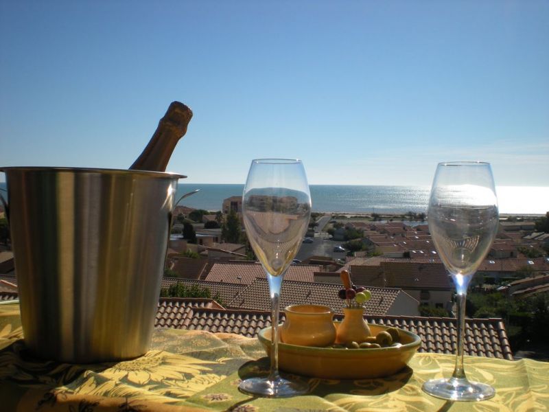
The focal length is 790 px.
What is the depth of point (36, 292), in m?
0.87
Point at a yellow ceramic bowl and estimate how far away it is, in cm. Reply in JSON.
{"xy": [344, 358], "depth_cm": 80.1}
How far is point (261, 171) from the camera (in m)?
0.81
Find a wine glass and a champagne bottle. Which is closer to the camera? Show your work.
Wine glass: pixel (276, 245), depth ≈ 80.2 cm
Champagne bottle: pixel (165, 139), depth ≈ 100.4 cm
Depths: 80.2 < 100.4
Answer: wine glass
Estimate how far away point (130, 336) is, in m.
0.89
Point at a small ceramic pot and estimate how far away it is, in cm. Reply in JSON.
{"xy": [308, 325], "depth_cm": 88.9}
